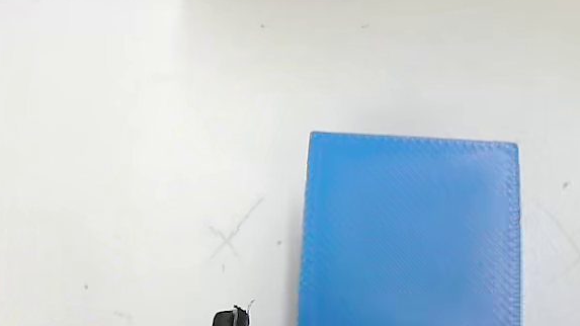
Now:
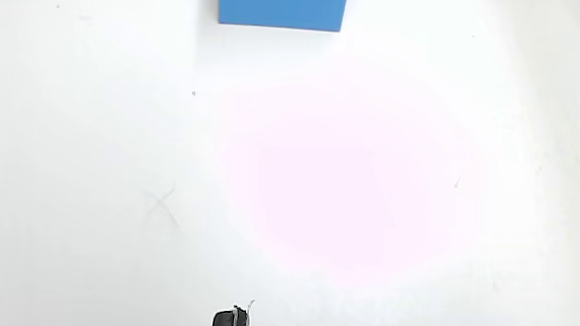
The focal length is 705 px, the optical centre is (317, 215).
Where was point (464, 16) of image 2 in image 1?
out of view
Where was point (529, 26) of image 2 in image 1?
out of view
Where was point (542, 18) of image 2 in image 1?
out of view
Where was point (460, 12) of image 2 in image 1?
out of view
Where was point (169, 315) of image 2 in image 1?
out of view
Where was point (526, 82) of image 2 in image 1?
out of view
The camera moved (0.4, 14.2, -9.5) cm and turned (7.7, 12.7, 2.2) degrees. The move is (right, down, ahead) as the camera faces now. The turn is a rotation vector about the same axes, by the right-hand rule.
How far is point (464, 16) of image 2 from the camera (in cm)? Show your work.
Match in image 1: out of view, so can't triangulate
Estimated depth ≈ 30.0 cm
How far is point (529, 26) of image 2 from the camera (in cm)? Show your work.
Match in image 1: out of view, so can't triangulate
Estimated depth ≈ 30.4 cm
